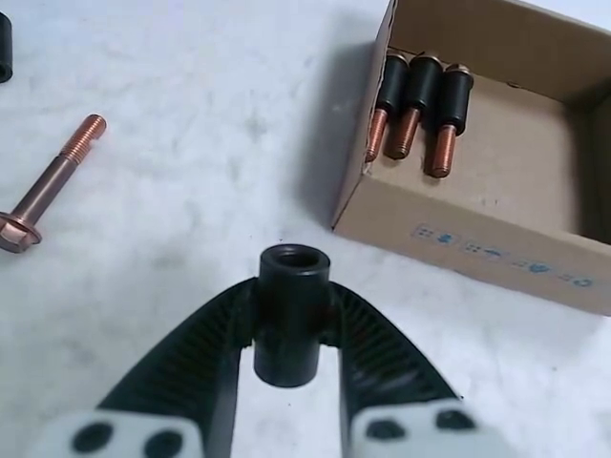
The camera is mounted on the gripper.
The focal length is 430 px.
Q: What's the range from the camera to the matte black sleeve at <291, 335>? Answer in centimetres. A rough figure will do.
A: Its depth is about 12cm.
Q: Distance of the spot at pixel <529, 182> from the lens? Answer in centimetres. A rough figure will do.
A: The spot at pixel <529, 182> sits about 25cm away.
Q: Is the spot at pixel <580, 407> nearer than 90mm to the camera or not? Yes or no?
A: No
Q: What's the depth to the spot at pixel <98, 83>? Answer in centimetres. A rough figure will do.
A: It's roughly 23cm from the lens.
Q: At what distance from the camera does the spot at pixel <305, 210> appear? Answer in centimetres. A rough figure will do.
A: Around 21cm.
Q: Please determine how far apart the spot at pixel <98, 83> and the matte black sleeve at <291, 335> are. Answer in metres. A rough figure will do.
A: That's roughly 0.18m.
